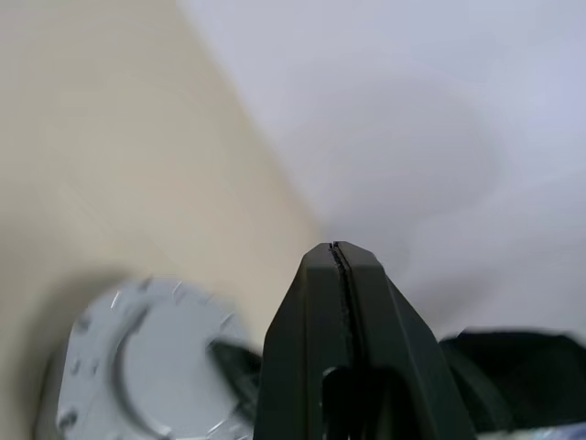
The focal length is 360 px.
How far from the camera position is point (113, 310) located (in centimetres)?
15.7

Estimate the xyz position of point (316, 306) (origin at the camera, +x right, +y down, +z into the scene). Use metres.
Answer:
(0.004, 0.015, 0.066)

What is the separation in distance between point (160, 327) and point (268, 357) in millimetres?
120

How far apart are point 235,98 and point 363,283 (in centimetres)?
56.8

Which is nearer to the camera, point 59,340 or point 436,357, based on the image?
point 436,357

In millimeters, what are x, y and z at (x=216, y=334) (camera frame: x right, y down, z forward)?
(-39, 57, 183)

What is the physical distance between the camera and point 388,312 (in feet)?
0.212

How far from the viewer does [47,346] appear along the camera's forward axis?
0.144 m

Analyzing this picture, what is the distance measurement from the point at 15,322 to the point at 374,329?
14.4 centimetres

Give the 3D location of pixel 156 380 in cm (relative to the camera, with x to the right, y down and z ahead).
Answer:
(-5.9, 6.9, 15.6)

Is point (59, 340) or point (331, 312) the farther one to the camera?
point (59, 340)

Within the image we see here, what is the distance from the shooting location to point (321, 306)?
0.066 m

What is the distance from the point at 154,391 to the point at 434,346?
134mm

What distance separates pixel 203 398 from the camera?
16.4 centimetres

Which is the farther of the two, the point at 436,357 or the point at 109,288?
the point at 109,288

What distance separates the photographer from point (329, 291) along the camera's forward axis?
69 mm

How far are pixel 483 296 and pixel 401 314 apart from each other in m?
0.929

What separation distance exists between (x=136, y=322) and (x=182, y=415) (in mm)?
45

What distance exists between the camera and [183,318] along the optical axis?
17.3 centimetres

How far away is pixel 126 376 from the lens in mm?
151

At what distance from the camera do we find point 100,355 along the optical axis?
14.8cm
